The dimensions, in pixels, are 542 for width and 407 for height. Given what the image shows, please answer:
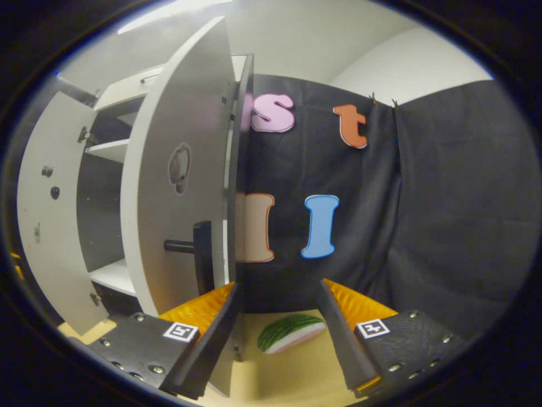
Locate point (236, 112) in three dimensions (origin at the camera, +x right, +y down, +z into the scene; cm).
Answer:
(-7.0, -20.7, 31.9)

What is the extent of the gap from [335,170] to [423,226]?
1.746 feet

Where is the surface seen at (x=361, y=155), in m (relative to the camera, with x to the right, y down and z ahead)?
(0.436, -0.266, 0.778)

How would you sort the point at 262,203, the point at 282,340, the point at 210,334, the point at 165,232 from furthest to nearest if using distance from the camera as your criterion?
1. the point at 262,203
2. the point at 282,340
3. the point at 165,232
4. the point at 210,334

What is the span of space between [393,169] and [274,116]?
0.673 metres

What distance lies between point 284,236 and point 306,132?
51.8 cm

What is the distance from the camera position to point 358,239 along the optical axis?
0.764 meters

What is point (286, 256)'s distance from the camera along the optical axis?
2.403 ft

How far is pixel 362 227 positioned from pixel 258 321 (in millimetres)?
674

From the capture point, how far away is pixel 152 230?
108 mm

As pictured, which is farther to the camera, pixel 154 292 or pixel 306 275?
pixel 306 275

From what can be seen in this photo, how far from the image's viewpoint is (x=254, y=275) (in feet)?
2.324

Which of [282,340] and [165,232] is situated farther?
[282,340]

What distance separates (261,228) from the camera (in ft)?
2.316

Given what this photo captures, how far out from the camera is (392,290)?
68.1cm

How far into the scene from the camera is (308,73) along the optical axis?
5.925 feet

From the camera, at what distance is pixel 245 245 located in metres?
0.691

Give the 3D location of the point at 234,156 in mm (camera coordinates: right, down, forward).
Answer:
(-65, -95, 306)

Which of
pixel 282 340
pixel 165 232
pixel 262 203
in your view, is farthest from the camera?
pixel 262 203

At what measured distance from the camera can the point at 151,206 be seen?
0.108 m

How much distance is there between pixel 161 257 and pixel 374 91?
69.39 inches

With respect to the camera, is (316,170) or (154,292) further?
(316,170)

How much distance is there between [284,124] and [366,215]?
0.596 meters
